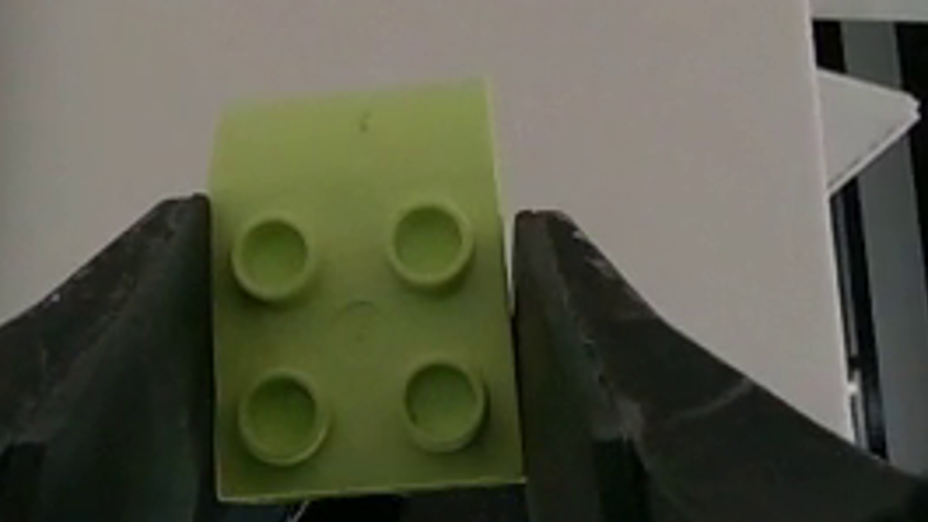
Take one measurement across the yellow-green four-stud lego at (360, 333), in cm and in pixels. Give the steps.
Physical span ≈ 4.2 cm
Edge pixels: (347, 92), (370, 491)
Span in pixels = √((370 − 347)² + (491 − 92)²) = 400 px
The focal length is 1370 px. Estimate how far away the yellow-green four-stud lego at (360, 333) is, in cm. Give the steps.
Distance = focal length × physical span ÷ span in pixels = 1370 × 4.2 ÷ 400 = 14.4 cm
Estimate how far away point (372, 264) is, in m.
0.144
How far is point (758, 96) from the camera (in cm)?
89.3
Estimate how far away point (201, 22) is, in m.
0.865
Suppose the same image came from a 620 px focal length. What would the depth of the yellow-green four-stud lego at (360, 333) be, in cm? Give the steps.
Distance = focal length × physical span ÷ span in pixels = 620 × 4.2 ÷ 400 = 6.5 cm
